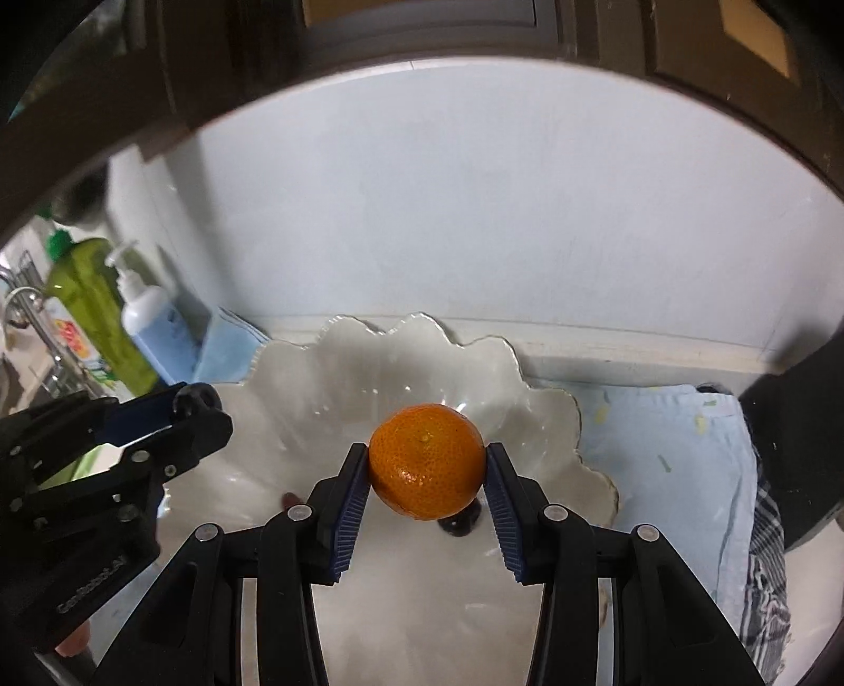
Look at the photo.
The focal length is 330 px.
Tell me how wide the orange mandarin is. Give it in m. Roughly is fine. -> approx. 0.04 metres
which of the light blue cloth and the orange mandarin does the camera see from farther away -> the light blue cloth
How much distance lies between the orange mandarin at pixel (425, 460) and the light blue cloth at pixel (675, 449), point to point, in m? Roughly is fine. -> approx. 0.22 metres
